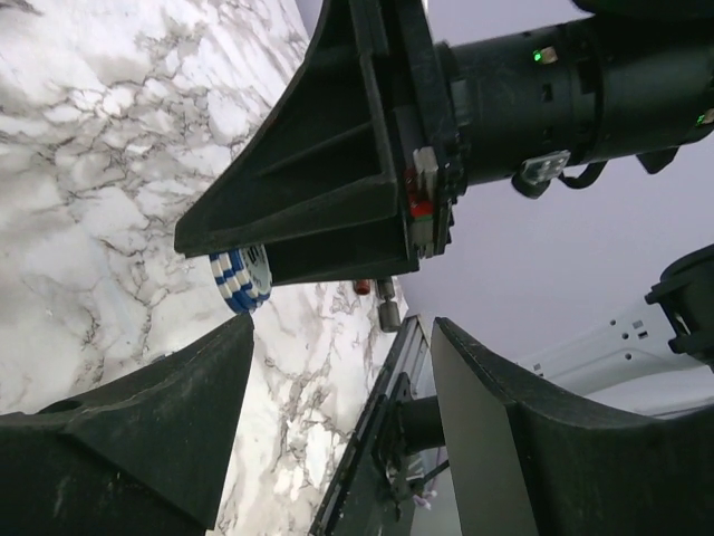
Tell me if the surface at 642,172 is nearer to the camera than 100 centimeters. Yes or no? Yes.
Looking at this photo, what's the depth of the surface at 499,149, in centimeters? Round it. 16 centimeters.
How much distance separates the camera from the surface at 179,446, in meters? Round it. 0.09 meters.
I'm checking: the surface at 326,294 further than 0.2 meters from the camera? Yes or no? Yes.
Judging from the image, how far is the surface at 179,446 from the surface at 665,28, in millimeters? 198 millimeters.
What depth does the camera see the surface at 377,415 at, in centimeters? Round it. 51 centimeters.
